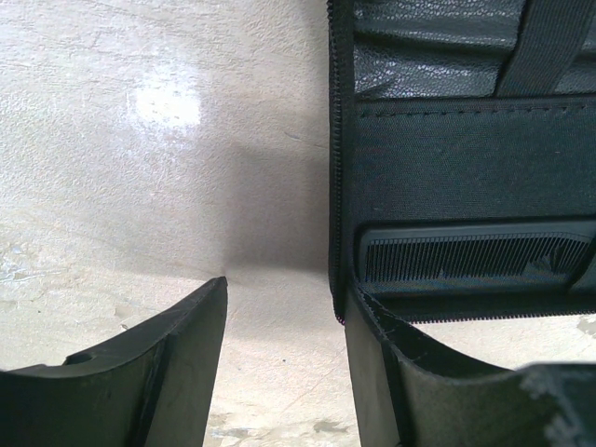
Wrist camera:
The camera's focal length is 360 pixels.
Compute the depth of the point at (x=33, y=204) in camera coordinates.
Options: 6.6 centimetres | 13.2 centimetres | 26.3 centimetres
13.2 centimetres

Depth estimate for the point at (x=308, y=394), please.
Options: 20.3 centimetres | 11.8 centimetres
20.3 centimetres

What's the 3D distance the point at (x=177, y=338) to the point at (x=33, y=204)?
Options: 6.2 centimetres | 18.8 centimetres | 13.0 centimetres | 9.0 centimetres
9.0 centimetres

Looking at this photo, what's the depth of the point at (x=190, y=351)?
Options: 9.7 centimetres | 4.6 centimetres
9.7 centimetres

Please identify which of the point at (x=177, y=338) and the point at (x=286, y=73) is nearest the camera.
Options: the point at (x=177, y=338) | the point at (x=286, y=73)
the point at (x=177, y=338)

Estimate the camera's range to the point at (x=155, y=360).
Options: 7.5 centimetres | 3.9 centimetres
7.5 centimetres

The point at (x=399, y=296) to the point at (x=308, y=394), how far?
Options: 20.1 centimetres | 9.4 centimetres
9.4 centimetres

